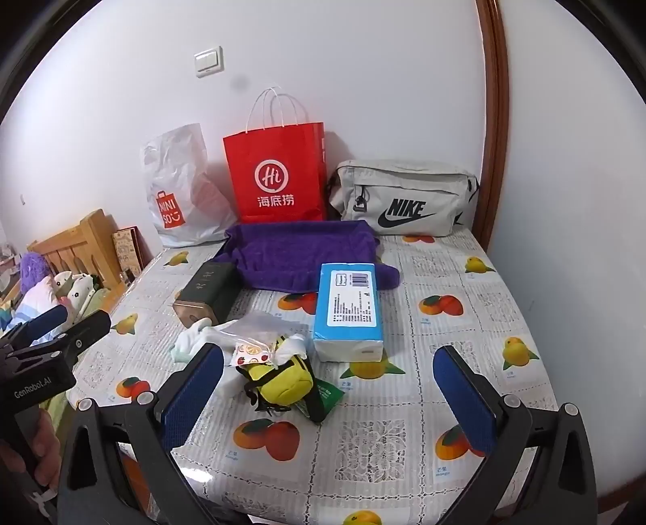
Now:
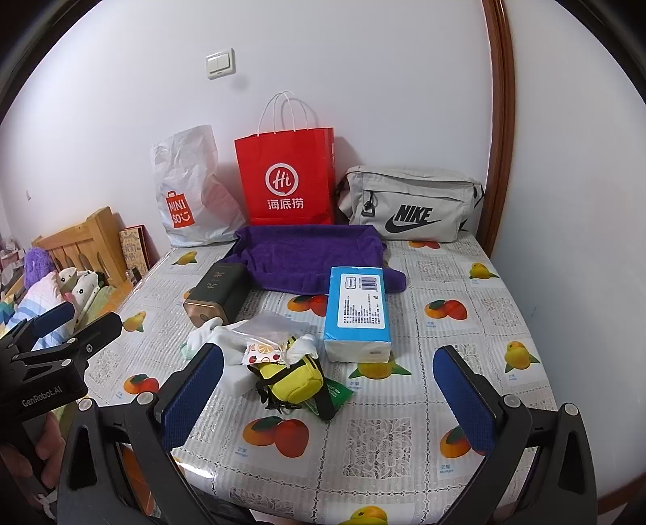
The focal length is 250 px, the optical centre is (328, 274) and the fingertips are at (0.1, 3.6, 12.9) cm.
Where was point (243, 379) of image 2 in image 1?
[232, 380]
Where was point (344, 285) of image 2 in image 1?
[334, 282]
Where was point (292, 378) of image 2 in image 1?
[281, 380]
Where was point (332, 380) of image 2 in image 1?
[323, 381]
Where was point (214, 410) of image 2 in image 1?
[204, 413]
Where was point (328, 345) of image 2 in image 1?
[318, 344]
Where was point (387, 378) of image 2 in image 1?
[380, 378]
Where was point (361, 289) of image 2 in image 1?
[352, 286]
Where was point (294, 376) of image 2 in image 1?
[283, 378]
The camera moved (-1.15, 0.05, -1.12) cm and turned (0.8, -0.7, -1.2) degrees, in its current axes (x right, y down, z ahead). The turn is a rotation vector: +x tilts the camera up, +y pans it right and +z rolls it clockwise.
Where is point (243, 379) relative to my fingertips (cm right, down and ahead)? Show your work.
Same point in image 1: (232, 380)
Lens distortion: too large to triangulate
Depth ≈ 28.4 cm
Right of the camera ≈ -10.7 cm
Down from the camera ≈ 13.3 cm
Offset = (right, down, depth) - fingertips = (-10.7, 13.3, 28.4) - (0.1, 3.6, 12.9) = (-10.8, 9.7, 15.5) cm
Would the fingertips close on that exact spot? no
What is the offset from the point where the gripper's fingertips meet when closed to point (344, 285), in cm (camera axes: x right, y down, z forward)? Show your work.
Same point in image 1: (334, 282)
Lens distortion: small
With the camera's turn undone = (334, 282) rotated by (-0.8, 0.7, 1.2) degrees = (337, 286)
Disparity in x = 337 - 344 = -7 px, too small to triangulate
Depth ≈ 38.8 cm
Right of the camera = (x - centre x) · depth / focal length = (344 - 328) · 38.8 / 250 = 2.5 cm
Down from the camera = (y - centre y) · depth / focal length = (285 - 274) · 38.8 / 250 = 1.7 cm
Offset = (right, down, depth) - fingertips = (2.5, 1.7, 38.8) - (0.1, 3.6, 12.9) = (2.4, -1.9, 25.9) cm
Would the fingertips close on that exact spot? no
